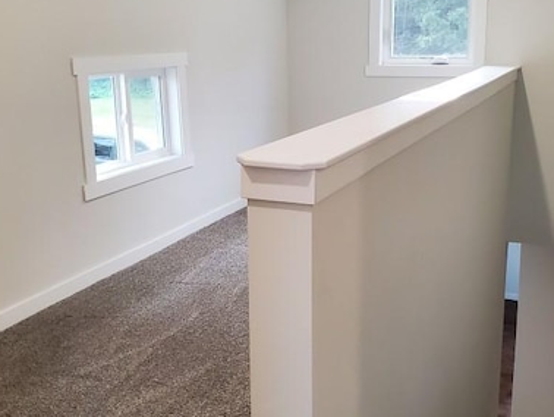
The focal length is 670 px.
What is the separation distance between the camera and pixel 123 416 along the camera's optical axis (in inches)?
89.6

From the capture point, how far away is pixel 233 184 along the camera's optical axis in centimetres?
459

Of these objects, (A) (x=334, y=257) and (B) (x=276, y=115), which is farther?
(B) (x=276, y=115)

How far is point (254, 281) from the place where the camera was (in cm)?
126

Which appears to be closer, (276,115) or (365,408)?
(365,408)

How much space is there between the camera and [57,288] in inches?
123

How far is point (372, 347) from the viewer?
1631 mm

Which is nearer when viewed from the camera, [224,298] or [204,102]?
[224,298]

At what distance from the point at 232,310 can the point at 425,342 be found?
1161mm

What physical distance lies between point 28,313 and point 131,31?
1465mm

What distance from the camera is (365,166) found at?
1437mm

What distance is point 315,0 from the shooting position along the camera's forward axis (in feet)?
15.4

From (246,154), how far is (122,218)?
2.42 metres

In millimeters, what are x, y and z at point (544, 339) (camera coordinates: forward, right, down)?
(4978, 1995, 975)

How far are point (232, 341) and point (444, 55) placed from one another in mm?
2672

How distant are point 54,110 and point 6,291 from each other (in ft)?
2.63

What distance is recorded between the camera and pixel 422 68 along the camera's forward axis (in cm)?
450

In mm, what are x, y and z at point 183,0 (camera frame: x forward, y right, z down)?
(3800, -533, -1189)

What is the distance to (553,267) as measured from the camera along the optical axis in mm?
4821

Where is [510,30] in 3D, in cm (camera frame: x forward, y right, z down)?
(407, 146, -111)

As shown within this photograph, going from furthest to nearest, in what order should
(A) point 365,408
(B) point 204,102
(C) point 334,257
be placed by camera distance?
(B) point 204,102 → (A) point 365,408 → (C) point 334,257

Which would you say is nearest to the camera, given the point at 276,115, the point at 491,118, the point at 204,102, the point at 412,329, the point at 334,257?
the point at 334,257

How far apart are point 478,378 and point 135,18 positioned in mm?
2433
